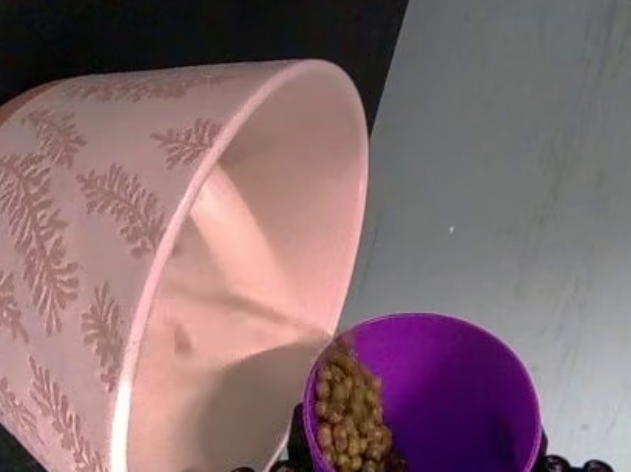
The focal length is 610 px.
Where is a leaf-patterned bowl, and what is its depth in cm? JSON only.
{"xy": [80, 278], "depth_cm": 11.5}
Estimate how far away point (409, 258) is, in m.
0.750
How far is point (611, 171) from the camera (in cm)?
70.2
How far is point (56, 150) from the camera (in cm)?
13.3
